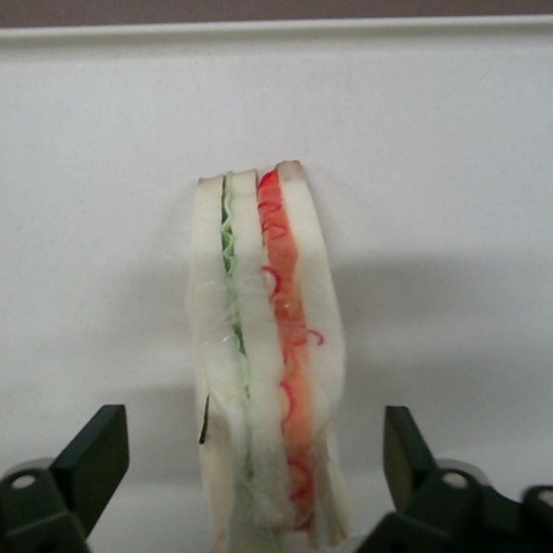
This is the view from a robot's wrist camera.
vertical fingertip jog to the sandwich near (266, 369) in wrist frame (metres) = up by 0.019
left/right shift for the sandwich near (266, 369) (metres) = right by 0.003
